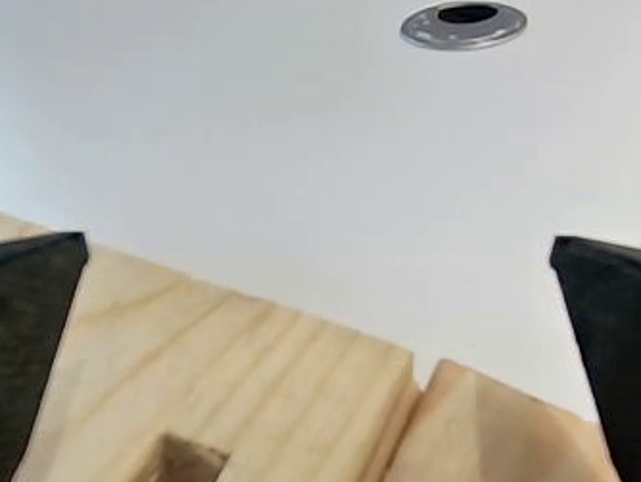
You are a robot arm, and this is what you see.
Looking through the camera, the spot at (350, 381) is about 10 centimeters away.
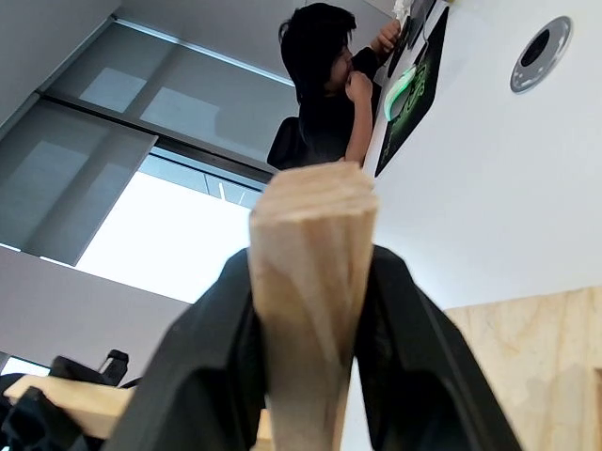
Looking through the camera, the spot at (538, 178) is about 19 centimeters away.
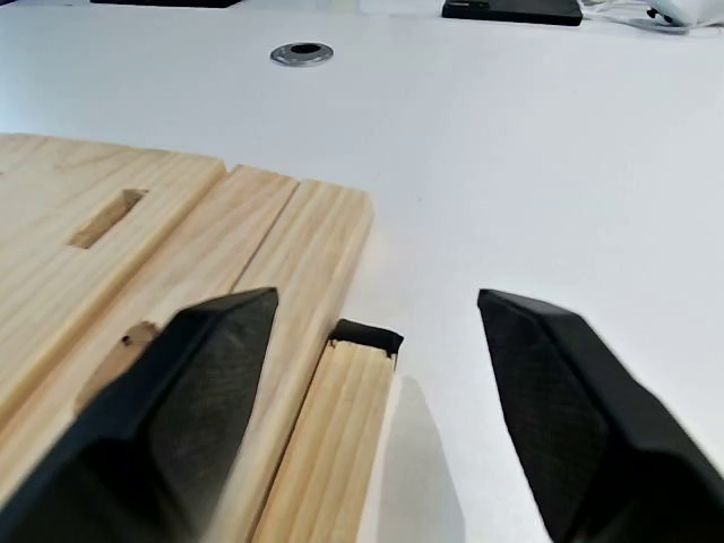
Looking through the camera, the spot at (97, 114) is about 26 centimeters away.
